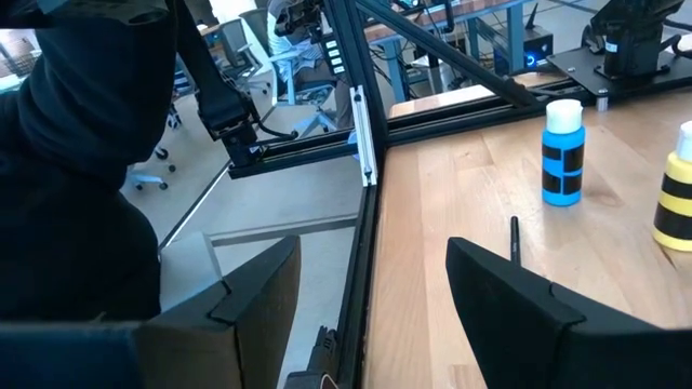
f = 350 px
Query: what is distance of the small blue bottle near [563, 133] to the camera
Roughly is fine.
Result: 31 cm
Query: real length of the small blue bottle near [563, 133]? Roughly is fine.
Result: 10 cm
